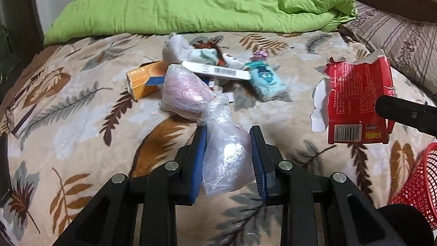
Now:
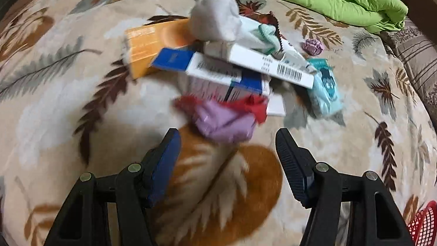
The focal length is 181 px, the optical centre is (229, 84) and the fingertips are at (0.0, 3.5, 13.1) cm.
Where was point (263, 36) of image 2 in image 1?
[203, 55]
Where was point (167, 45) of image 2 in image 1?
[152, 75]
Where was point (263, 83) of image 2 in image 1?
[210, 81]
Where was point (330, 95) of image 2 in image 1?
[268, 81]
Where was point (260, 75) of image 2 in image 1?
[209, 78]
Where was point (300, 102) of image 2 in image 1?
[248, 94]
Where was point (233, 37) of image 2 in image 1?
[186, 60]
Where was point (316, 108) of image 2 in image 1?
[259, 93]
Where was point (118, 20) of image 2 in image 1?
[119, 69]
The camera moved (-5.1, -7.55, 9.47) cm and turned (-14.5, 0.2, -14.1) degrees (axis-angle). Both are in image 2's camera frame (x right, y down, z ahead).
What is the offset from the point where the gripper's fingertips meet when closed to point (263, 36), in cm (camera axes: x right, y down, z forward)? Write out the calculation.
In image 1: (203, 55)
Lens distortion: small
Corrected for the turn = (203, 55) rotated by (14.5, -0.2, 14.1) degrees = (215, -1)
Shift in x = 215 - 263 = -48 px
Pixels from centre = 215 - 229 = -14 px
Depth = (focal length * move right - pixels from centre * move ahead) / shift = (181 * (-5.1) - (-14) * 9.47) / (-48) = (-923.1 - (-132.58)) / (-48) = -790.52 / (-48) = 16.5 cm
Right of the camera ≈ 3.2 cm
Down from the camera ≈ -4.6 cm
From the fingertips = (right, down, depth) - fingertips = (3.2, -4.6, 16.5) - (0.0, 3.5, 13.1) = (3.2, -8.1, 3.4) cm
Between the fingers? no
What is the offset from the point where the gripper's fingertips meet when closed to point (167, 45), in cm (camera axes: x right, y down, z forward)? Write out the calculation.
In image 1: (152, 75)
Lens distortion: small
Corrected for the turn = (152, 75) rotated by (14.5, -0.2, 14.1) degrees = (157, 8)
Shift in y = 8 - 45 = -37 px
Pixels from centre = 8 - 84 = -76 px
Depth = (focal length * move down - pixels from centre * move ahead) / shift = (181 * (-7.55) - (-76) * 9.47) / (-37) = (-1366.55 - (-719.72)) / (-37) = -646.83 / (-37) = 17.5 cm
Right of the camera ≈ -6.4 cm
Down from the camera ≈ -4.0 cm
From the fingertips = (right, down, depth) - fingertips = (-6.4, -4.0, 17.5) - (0.0, 3.5, 13.1) = (-6.4, -7.5, 4.4) cm
Between the fingers? no
